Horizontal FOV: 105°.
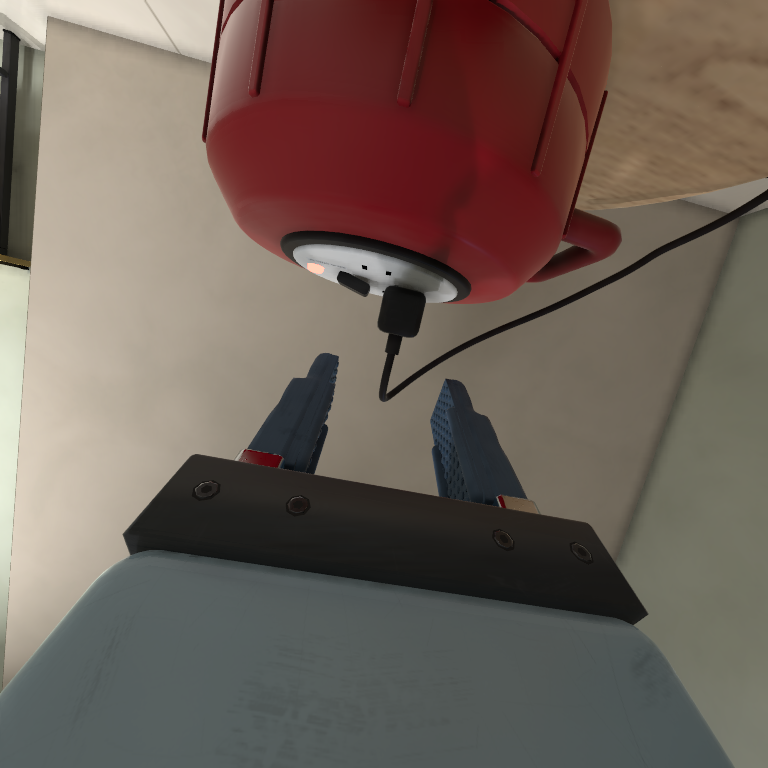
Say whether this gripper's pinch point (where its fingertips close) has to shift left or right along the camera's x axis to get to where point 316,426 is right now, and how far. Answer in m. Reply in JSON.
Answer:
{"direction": "left", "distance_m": 0.024}

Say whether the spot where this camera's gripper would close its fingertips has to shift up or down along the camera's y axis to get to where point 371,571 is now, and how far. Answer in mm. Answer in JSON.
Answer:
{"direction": "down", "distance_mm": 29}

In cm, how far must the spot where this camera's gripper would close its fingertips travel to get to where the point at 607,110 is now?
19.0

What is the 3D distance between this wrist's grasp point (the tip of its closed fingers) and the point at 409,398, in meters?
0.726

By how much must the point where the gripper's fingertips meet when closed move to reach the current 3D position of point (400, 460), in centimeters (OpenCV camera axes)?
(5.0, 23.5, 74.7)

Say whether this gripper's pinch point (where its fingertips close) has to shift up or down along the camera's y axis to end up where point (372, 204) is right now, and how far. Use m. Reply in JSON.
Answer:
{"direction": "up", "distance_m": 0.063}

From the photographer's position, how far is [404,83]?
0.079 meters

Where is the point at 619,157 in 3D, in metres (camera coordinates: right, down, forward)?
(0.148, -0.142, 0.182)

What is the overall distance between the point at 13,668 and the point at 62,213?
4.682ft

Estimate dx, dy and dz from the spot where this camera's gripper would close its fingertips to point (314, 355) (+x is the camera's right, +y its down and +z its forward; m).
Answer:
(-0.204, -0.086, 0.691)

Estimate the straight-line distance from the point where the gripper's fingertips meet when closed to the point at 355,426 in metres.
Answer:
0.742

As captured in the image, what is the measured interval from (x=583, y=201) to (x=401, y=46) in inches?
8.68

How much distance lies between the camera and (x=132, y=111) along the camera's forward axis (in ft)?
2.423

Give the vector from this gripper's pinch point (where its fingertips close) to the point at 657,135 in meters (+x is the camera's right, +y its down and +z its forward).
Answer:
(0.151, -0.142, 0.009)

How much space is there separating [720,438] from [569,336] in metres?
0.461

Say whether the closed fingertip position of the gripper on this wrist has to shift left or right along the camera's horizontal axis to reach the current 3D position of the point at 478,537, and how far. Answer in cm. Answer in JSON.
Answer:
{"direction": "right", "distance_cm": 1.8}

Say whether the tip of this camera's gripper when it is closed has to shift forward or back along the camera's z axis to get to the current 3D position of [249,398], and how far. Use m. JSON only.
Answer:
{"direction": "forward", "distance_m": 0.699}

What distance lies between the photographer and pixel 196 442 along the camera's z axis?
864 mm

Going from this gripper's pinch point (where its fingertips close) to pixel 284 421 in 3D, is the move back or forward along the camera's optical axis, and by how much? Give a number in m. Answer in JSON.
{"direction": "back", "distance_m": 0.061}

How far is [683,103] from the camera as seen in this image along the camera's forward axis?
0.467 feet
